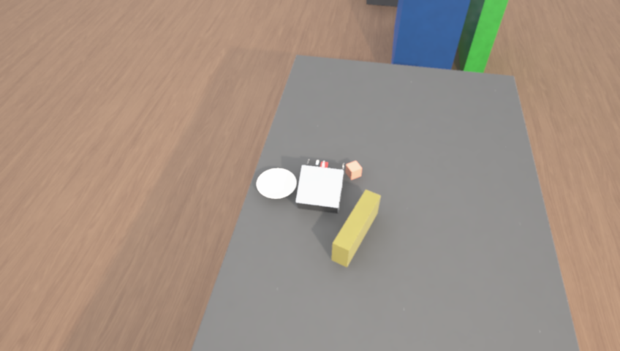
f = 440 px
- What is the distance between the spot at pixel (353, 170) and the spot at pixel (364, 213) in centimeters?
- around 15.6 cm
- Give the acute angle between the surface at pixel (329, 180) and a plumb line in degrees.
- around 68°
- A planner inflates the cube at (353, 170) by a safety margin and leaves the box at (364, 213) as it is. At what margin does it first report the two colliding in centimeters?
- around 8.6 cm
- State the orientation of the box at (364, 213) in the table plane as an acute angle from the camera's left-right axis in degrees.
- around 61°
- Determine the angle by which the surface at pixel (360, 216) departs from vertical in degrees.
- around 90°
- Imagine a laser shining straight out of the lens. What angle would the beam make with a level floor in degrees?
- around 48°
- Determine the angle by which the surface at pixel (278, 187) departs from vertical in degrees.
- around 89°
